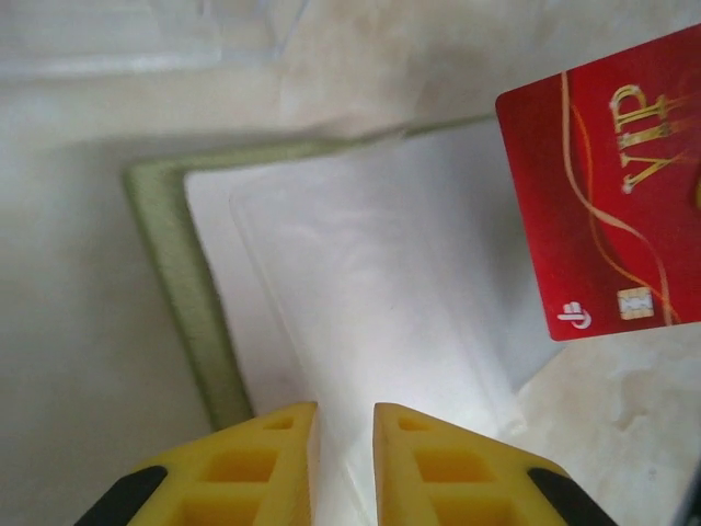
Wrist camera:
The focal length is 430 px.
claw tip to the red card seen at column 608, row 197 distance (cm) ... 10
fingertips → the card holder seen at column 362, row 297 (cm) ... 4
